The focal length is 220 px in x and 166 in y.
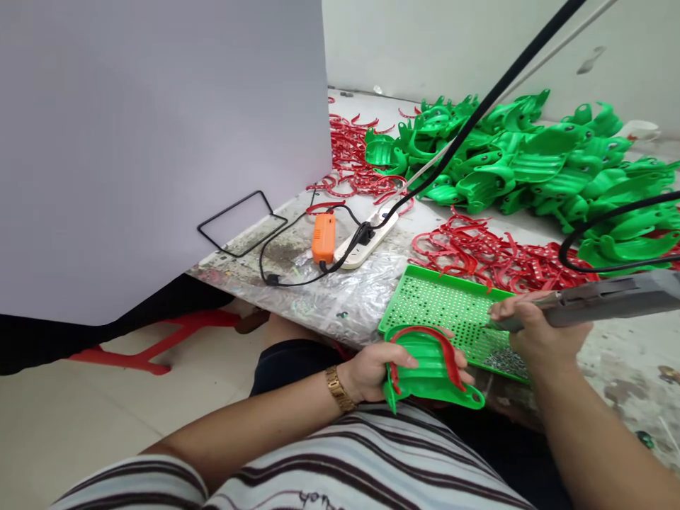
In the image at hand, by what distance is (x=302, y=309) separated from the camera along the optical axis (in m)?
0.362

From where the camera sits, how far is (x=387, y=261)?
0.412 m

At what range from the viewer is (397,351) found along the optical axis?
0.696ft

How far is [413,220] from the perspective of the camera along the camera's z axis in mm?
485

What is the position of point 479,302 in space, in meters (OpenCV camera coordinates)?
(0.225, 0.102, 0.347)

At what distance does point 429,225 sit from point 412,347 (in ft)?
1.099

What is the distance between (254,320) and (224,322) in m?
0.134

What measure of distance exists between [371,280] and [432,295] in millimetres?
106

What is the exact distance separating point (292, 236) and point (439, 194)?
13.67 inches

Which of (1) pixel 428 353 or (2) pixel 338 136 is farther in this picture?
(2) pixel 338 136

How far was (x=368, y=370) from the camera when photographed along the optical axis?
0.221 metres

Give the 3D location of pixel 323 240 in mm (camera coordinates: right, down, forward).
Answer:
(-28, -35, 400)

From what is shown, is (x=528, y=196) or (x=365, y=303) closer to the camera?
(x=365, y=303)

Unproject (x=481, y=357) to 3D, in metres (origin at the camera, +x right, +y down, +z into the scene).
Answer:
(0.195, 0.187, 0.294)

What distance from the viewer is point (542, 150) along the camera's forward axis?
42.9 cm

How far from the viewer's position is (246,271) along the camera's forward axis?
1.347ft

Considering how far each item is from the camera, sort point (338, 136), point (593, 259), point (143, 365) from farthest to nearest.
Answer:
point (143, 365) > point (338, 136) > point (593, 259)

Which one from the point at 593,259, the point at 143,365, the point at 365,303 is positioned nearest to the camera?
the point at 365,303

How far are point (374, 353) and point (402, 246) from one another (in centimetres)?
28.0

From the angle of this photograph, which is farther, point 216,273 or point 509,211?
point 509,211

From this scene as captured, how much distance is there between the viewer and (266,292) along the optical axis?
38.3cm

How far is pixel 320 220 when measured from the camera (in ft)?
1.393

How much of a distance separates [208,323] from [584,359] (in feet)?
3.942
